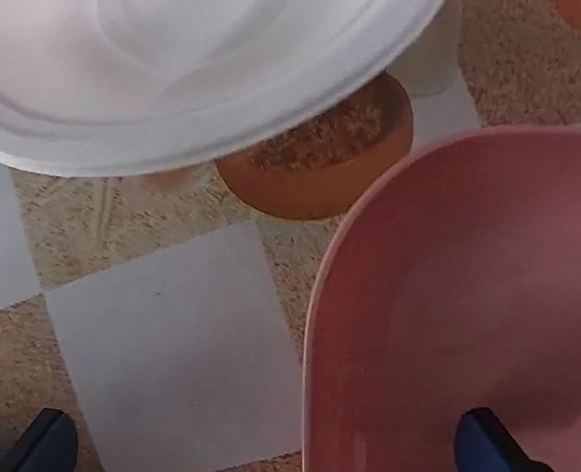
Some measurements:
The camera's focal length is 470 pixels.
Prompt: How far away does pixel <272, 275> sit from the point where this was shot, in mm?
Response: 91 mm

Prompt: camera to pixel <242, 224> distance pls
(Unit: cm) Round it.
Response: 9 cm

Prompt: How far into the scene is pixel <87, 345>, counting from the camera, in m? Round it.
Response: 0.09 m

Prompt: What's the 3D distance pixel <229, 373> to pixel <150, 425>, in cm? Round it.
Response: 2 cm

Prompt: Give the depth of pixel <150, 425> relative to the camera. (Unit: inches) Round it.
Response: 4 in

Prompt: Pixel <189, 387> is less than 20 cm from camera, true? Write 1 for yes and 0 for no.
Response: 1

